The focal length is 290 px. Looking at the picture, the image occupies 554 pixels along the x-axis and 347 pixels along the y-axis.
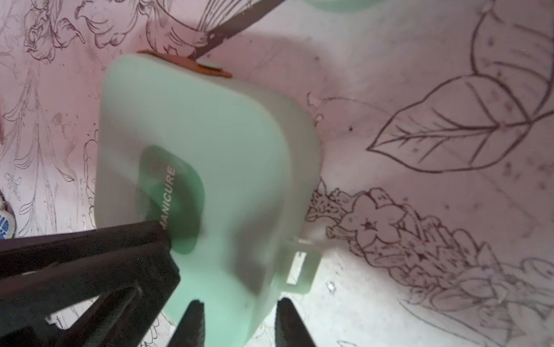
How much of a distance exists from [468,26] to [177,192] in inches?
4.36

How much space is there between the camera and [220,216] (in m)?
0.108

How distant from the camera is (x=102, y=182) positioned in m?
0.141

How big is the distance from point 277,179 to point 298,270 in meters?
0.047

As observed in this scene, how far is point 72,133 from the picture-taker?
7.78 inches

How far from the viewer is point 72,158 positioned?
20.4 cm

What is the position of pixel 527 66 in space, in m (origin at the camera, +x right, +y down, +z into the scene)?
(0.065, -0.027, 0.084)

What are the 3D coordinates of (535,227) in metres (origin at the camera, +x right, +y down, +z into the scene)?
(0.070, 0.013, 0.091)

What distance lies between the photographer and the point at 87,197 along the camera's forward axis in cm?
20.4

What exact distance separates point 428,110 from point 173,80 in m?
0.088

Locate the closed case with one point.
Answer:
[226, 124]

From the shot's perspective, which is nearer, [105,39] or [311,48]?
[311,48]

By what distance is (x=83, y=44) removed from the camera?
0.561ft

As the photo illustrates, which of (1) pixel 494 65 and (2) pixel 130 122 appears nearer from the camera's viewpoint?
(1) pixel 494 65

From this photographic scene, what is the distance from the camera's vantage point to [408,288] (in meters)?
0.110

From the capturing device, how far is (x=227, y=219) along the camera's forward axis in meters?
0.107

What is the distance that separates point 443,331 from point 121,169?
0.467 feet

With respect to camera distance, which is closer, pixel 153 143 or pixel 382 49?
pixel 382 49
